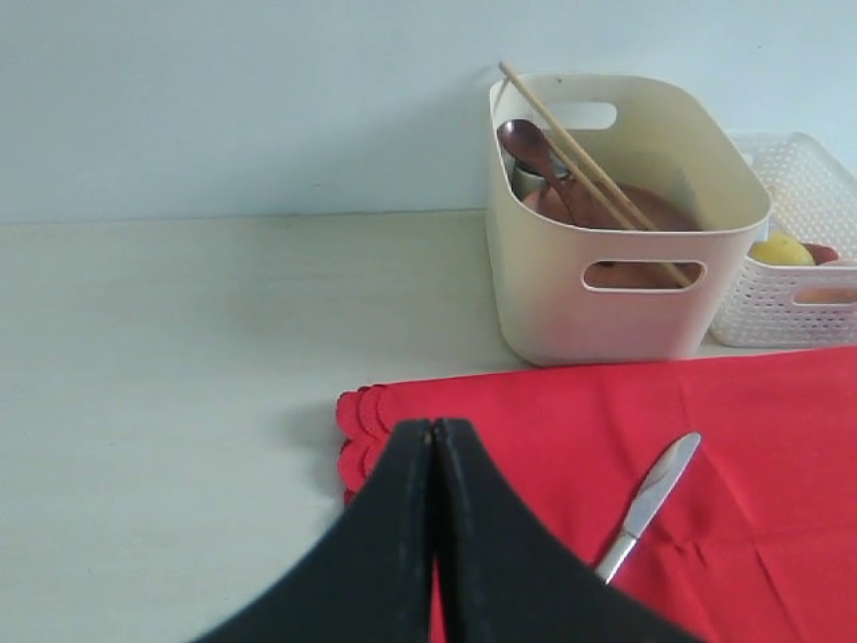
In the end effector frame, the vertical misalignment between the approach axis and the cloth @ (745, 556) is 21.0 cm down.
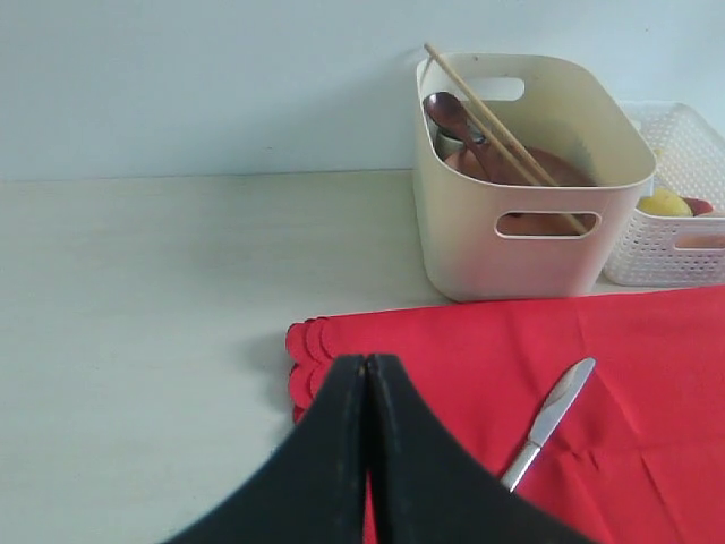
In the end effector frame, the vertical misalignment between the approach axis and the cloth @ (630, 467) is 20.6 cm down.
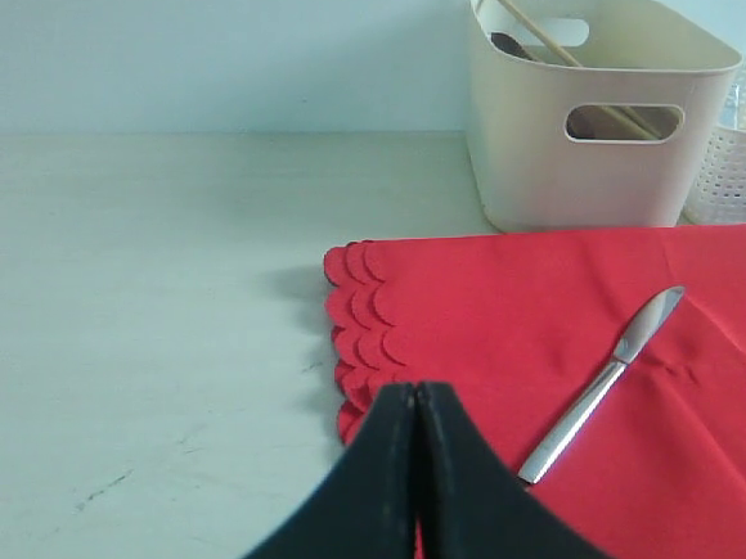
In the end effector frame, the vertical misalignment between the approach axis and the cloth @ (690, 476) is 14.1 cm down.
